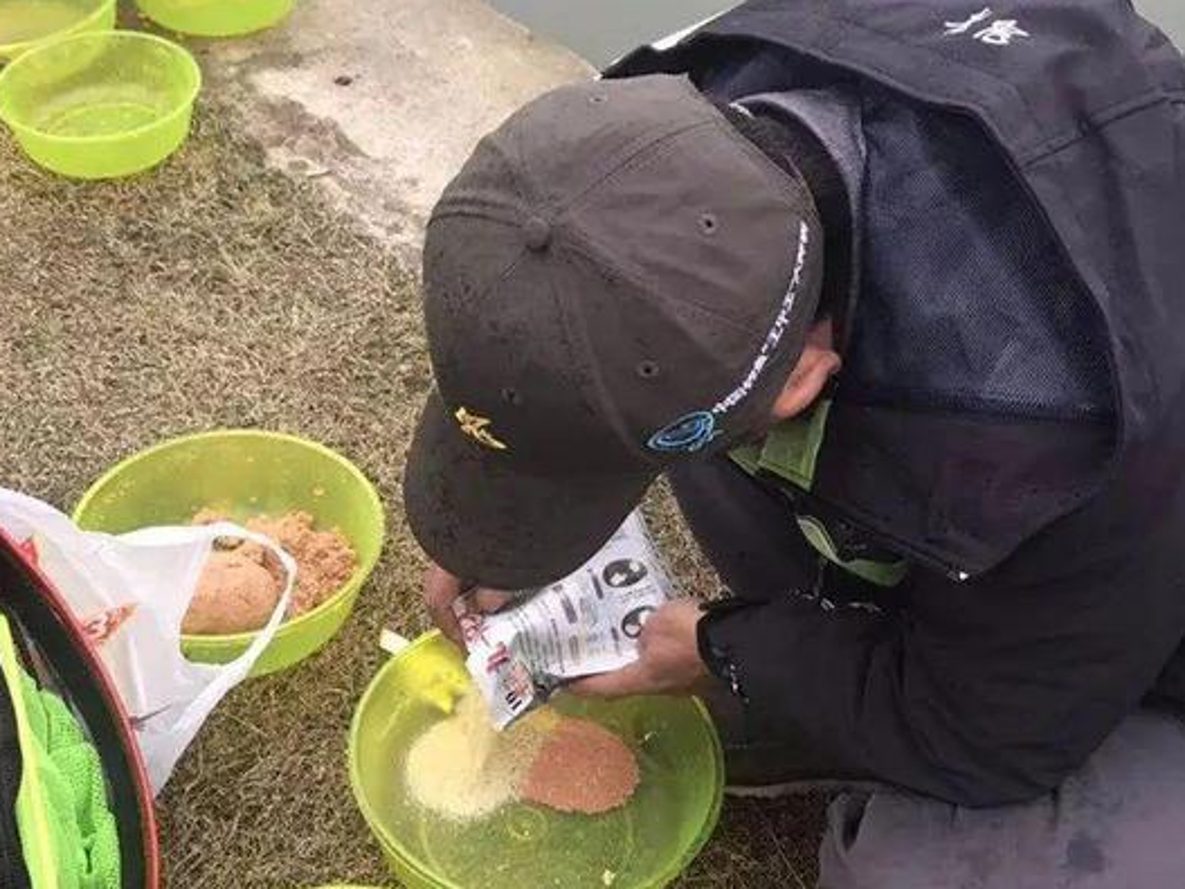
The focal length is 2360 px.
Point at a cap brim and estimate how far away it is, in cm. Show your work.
Pixel: (507, 509)
Opposite edges: (403, 485), (612, 534)
Apparent span = √((612 - 403)² + (534 - 485)²) = 215 px
Actual span ≈ 11.5 cm
Depth = focal length × actual span / apparent span = 2360 × 11.5 / 215 = 126.2 cm
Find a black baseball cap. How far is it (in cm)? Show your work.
Pixel: (599, 320)
Opposite edges: (464, 577), (711, 104)
Apparent span = √((711 - 464)² + (577 - 104)²) = 534 px
Actual span ≈ 25.5 cm
Depth = focal length × actual span / apparent span = 2360 × 25.5 / 534 = 112.7 cm
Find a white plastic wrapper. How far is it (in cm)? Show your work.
Pixel: (567, 626)
Opposite edges: (480, 687), (659, 561)
Apparent span = √((659 - 480)² + (687 - 561)²) = 219 px
Actual span ≈ 14.3 cm
Depth = focal length × actual span / apparent span = 2360 × 14.3 / 219 = 154.1 cm
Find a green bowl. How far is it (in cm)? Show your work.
Pixel: (529, 838)
Opposite edges: (354, 779), (704, 842)
Apparent span = √((704 - 354)² + (842 - 779)²) = 356 px
Actual span ≈ 24.2 cm
Depth = focal length × actual span / apparent span = 2360 × 24.2 / 356 = 160.4 cm
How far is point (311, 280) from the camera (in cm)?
198.5
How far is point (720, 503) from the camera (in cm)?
161.1
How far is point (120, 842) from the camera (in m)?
1.364
